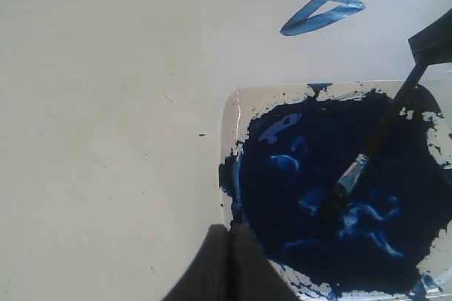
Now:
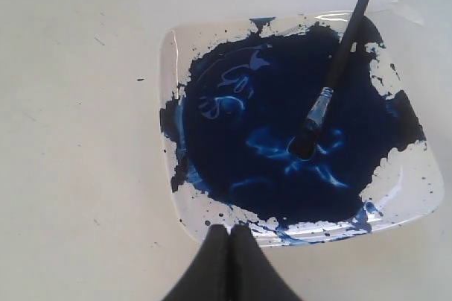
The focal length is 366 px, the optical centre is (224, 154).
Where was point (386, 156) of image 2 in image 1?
[444, 228]
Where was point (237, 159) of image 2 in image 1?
[290, 218]
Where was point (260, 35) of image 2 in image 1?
[317, 99]
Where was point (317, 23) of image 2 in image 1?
[373, 90]
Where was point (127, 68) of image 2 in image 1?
[190, 123]
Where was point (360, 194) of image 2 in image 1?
[417, 266]
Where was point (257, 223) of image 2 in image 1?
[309, 286]
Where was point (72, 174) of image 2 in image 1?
[134, 221]
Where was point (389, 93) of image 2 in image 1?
[448, 163]
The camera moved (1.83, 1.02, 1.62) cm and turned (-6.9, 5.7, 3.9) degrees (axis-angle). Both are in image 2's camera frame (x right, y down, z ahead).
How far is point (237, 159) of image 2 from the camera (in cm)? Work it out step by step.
Match in image 1: (290, 218)
Lens distortion: small
Corrected for the turn = (290, 218) rotated by (6.9, -5.7, -3.9) degrees = (255, 169)
Disparity in x = 255 - 237 = 18 px
Pixels from centre = 255 - 224 = 31 px
Depth = (focal length * move right - pixels from centre * move ahead) / disparity = (366 * 1.83 - 31 * 1.62) / 18 = (669.78 - 50.22) / 18 = 619.56 / 18 = 34.4 cm
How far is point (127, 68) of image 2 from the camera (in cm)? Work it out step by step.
Match in image 1: (190, 123)
Lens distortion: small
Corrected for the turn = (190, 123) rotated by (6.9, -5.7, -3.9) degrees = (148, 81)
Disparity in x = 148 - 127 = 21 px
Pixels from centre = 148 - 224 = -76 px
Depth = (focal length * move right - pixels from centre * move ahead) / disparity = (366 * 1.83 - (-76) * 1.62) / 21 = (669.78 - (-123.12)) / 21 = 792.9 / 21 = 37.8 cm
